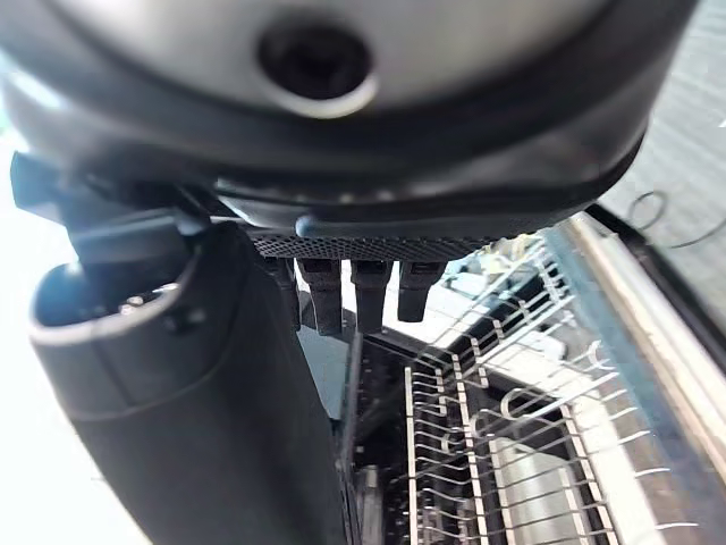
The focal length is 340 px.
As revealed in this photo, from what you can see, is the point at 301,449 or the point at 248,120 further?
the point at 301,449

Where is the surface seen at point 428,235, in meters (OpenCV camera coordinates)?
(0.014, -0.011, 0.073)

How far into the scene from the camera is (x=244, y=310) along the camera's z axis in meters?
0.059

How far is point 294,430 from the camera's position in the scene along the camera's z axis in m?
0.071

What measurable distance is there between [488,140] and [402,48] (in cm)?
1.8

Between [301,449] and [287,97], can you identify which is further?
[301,449]

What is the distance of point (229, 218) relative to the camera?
0.063m

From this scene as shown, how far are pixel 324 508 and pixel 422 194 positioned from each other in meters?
0.079

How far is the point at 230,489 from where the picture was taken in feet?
0.200

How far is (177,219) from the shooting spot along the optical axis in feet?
0.173

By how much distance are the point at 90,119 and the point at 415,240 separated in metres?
0.066

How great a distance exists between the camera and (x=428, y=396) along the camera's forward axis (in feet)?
1.749

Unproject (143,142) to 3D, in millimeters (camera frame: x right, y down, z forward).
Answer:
(-30, -20, 48)

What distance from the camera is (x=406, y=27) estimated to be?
0.040 m

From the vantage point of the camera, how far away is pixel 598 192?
61 mm

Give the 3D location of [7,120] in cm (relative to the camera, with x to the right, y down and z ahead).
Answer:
(-4.9, -2.3, 4.7)

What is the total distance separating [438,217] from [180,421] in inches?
2.15

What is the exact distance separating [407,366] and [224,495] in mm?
516

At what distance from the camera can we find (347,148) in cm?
5.0

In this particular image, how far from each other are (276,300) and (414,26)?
0.166 ft
